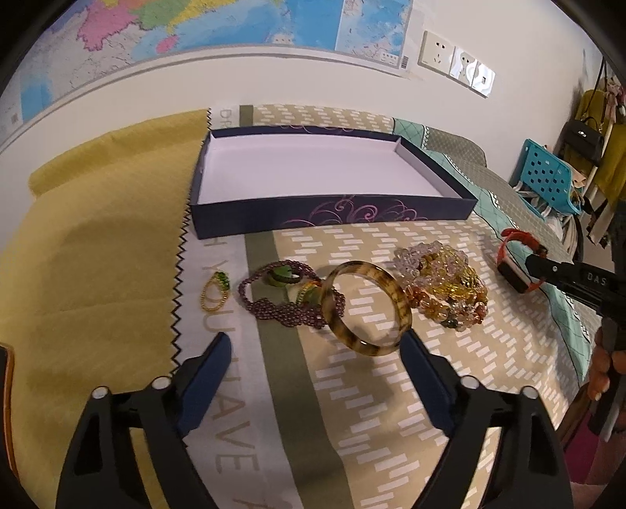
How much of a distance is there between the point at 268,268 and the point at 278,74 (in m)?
0.352

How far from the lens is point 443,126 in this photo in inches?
17.17

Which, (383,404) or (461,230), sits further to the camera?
(461,230)

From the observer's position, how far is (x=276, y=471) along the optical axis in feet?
0.251

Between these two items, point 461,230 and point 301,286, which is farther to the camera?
point 461,230

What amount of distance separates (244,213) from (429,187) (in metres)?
0.251

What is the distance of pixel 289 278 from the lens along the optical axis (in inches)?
5.86

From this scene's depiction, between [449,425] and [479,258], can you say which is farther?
[479,258]

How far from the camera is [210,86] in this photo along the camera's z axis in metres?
0.275

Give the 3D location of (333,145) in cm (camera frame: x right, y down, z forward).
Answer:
(2.9, -18.2, 31.6)

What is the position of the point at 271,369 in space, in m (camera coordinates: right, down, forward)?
(-0.022, 0.052, 0.118)

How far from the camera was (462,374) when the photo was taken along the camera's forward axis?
0.125 meters

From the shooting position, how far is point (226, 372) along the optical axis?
0.368 ft

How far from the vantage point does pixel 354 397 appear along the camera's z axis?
4.47 inches

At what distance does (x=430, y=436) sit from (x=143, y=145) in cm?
48.2

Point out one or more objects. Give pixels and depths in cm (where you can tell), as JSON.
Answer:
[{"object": "tortoiseshell bangle", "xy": [366, 309]}, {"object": "purple bead necklace", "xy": [282, 301]}, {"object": "dark blue box", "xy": [333, 215], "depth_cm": 19.6}, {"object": "yellow cloth", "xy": [98, 255]}, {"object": "wall", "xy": [195, 82], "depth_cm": 26.0}]

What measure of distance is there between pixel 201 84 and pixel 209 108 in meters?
0.048

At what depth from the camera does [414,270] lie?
0.543ft
